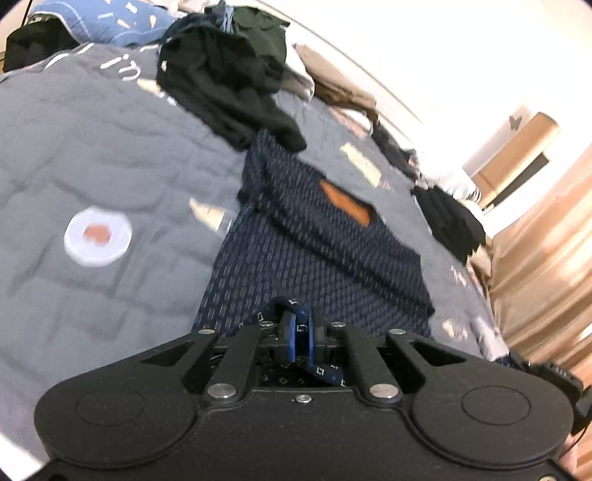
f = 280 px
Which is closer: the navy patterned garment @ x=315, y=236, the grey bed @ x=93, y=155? grey bed
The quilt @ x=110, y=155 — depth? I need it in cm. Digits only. 26.6
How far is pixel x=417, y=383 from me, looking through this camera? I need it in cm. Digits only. 6.6
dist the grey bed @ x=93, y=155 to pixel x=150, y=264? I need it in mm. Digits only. 167
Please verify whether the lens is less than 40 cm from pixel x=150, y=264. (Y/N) Y
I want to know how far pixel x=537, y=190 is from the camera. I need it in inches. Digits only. 57.2
